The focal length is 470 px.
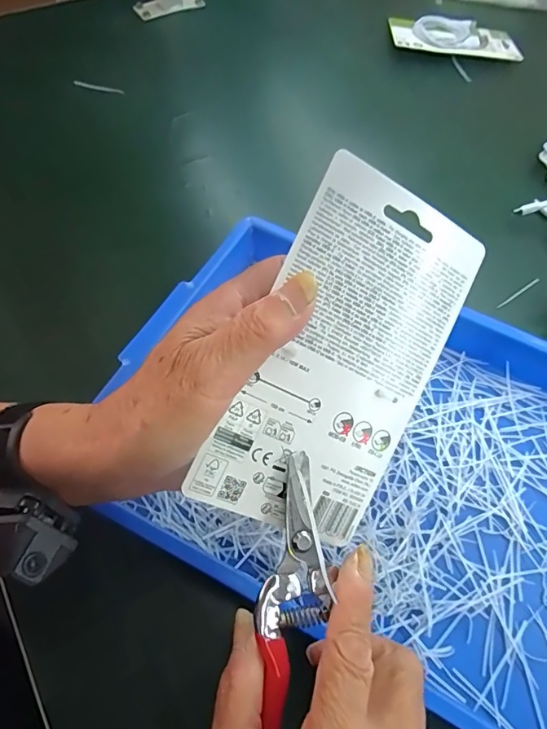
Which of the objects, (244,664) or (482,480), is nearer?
(244,664)

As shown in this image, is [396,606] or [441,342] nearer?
[441,342]

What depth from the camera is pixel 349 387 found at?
23.9 cm

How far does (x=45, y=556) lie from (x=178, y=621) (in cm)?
13.2

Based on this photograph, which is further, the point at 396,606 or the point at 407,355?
the point at 396,606

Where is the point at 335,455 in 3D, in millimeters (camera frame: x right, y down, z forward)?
(32, 47, 243)

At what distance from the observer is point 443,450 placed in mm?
374

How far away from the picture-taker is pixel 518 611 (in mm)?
322

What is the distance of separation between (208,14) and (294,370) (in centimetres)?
67.9

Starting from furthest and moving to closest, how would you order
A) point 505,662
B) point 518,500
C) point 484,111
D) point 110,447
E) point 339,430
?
point 484,111, point 518,500, point 505,662, point 339,430, point 110,447

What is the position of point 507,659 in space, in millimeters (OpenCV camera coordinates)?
(154, 195, 309)

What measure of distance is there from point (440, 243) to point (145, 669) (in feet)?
1.05

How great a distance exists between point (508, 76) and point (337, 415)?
2.029 ft

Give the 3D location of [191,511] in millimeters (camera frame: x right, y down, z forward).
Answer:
(-59, 108, 341)

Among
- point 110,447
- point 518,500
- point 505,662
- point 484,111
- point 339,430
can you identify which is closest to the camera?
point 110,447

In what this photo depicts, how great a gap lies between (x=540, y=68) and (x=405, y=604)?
0.68 m

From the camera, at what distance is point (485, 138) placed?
58.7cm

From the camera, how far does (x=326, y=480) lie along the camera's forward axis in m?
0.24

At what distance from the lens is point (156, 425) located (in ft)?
0.66

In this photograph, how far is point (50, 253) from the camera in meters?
0.47

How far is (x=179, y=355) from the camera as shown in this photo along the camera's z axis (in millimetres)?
206

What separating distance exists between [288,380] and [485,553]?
0.737ft

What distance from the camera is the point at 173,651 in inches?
12.31
